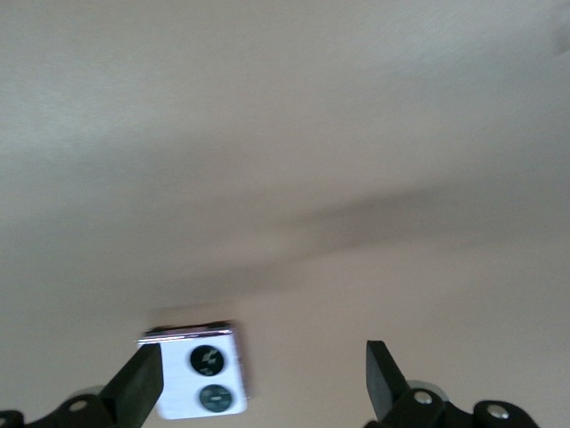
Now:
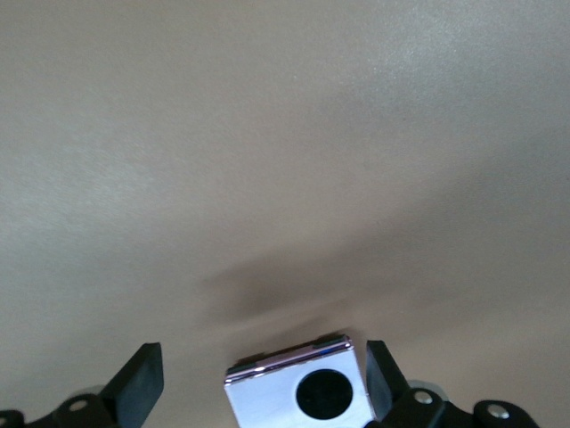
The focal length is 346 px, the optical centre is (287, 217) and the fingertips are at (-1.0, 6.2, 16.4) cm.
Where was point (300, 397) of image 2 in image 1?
[192, 360]
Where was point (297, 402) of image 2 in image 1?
[189, 362]
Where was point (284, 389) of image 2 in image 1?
[182, 353]
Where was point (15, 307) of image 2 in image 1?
out of view
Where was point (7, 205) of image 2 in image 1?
out of view
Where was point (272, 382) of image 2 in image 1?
[174, 347]
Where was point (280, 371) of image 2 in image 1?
[180, 340]
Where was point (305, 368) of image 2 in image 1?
[196, 342]
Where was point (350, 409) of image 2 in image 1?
[225, 372]
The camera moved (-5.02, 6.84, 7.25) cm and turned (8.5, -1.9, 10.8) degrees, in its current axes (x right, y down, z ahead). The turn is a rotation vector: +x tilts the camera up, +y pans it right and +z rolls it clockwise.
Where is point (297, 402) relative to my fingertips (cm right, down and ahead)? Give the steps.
Same point in image 1: (189, 362)
Lens distortion: small
With the camera's turn undone = (189, 362) rotated by (-8.5, 1.9, -10.8) degrees = (230, 442)
Parallax in x = 230 − 297 = -67 px
Pixels from centre = 230 − 287 = -57 px
Depth = (focal length × move right − pixels from centre × move ahead) / parallax = (346 × (-5.02) − (-57) × 7.25) / (-67) = (-1736.92 − (-413.25)) / (-67) = -1323.67 / (-67) = 19.8 cm
Right of the camera = (x − centre x) × depth / focal length = (297 − 287) × 19.8 / 346 = 0.6 cm
Down from the camera = (y − centre y) × depth / focal length = (402 − 217) × 19.8 / 346 = 10.6 cm
From the fingertips = (right, down, depth) − fingertips = (0.6, 10.6, 19.8) − (-1.0, 6.2, 16.4) = (1.6, 4.4, 3.4) cm
Between the fingers? no
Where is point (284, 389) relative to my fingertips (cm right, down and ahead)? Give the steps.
Same point in image 1: (182, 353)
Lens distortion: small
With the camera's turn undone = (182, 353) rotated by (-8.5, 1.9, -10.8) degrees = (221, 433)
Parallax in x = 221 − 284 = -63 px
Pixels from centre = 221 − 287 = -66 px
Depth = (focal length × move right − pixels from centre × move ahead) / parallax = (346 × (-5.02) − (-66) × 7.25) / (-63) = (-1736.92 − (-478.5)) / (-63) = -1258.42 / (-63) = 20.0 cm
Right of the camera = (x − centre x) × depth / focal length = (284 − 287) × 20.0 / 346 = -0.2 cm
Down from the camera = (y − centre y) × depth / focal length = (389 − 217) × 20.0 / 346 = 9.9 cm
From the fingertips = (right, down, depth) − fingertips = (-0.2, 9.9, 20.0) − (-1.0, 6.2, 16.4) = (0.8, 3.7, 3.6) cm
Between the fingers? no
